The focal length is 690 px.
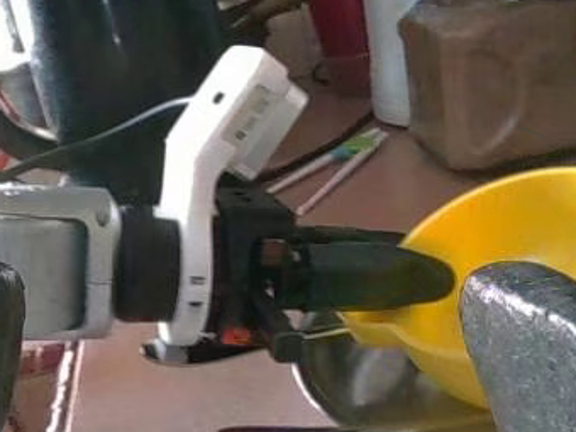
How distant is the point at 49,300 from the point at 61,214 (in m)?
0.032

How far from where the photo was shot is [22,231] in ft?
0.764

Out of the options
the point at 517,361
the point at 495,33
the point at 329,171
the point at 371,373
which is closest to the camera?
the point at 517,361

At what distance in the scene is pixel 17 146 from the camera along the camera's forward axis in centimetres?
49.6

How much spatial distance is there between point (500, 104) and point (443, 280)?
0.216m

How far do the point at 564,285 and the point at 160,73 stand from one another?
0.445 m

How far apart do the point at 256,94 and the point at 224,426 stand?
0.511ft

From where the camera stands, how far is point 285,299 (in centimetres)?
27.3

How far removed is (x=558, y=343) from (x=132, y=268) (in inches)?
7.67

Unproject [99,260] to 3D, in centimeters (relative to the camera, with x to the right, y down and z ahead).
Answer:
(-7.1, 1.6, 24.6)

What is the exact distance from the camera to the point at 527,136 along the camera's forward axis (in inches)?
19.13

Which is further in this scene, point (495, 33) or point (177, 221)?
point (495, 33)

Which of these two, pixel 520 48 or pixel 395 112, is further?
pixel 395 112

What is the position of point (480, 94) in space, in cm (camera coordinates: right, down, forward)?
(12.7, -8.2, 47.8)

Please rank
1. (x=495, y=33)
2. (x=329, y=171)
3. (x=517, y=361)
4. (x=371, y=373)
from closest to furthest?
(x=517, y=361), (x=371, y=373), (x=495, y=33), (x=329, y=171)

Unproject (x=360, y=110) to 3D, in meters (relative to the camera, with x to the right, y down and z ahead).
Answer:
(0.069, -0.106, 0.708)

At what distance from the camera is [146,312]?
0.259m

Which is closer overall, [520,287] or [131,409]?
[520,287]

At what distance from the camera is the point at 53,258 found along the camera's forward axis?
0.786ft

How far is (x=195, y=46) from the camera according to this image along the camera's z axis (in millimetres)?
502

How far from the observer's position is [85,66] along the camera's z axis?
1.610 ft

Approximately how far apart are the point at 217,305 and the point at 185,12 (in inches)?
11.75

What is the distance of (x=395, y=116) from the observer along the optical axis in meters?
0.634
